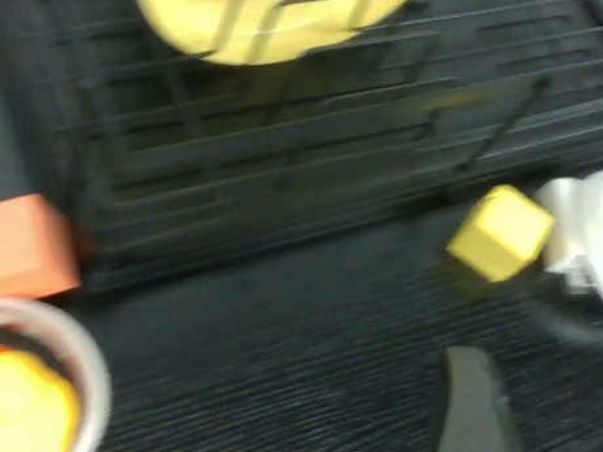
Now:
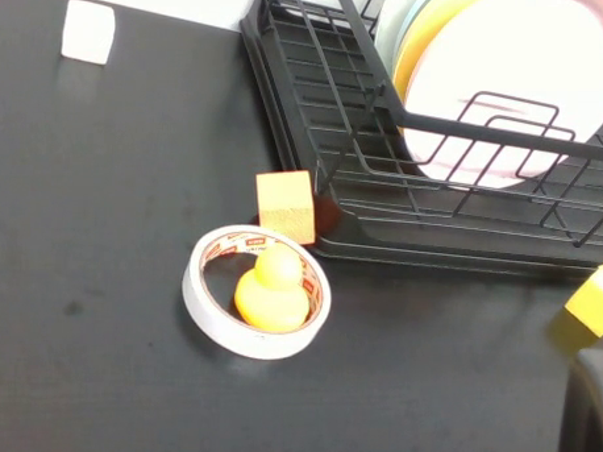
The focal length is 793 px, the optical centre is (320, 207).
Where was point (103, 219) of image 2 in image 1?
out of view
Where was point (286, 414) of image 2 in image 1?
out of view
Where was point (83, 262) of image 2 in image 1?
out of view
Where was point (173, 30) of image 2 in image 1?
out of view
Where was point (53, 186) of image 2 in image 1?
out of view
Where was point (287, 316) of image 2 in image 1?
out of view
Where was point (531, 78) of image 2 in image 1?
out of view
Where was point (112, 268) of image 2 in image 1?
out of view
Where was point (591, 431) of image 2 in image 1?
on the gripper
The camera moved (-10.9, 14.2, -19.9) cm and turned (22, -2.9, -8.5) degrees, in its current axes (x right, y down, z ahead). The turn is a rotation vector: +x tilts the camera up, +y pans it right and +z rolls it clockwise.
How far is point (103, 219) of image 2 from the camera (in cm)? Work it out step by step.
In image 1: out of view, so can't triangulate
Estimated depth: about 50.4 cm
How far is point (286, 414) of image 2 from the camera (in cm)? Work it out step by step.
In image 1: out of view, so can't triangulate
Estimated depth: about 45.0 cm
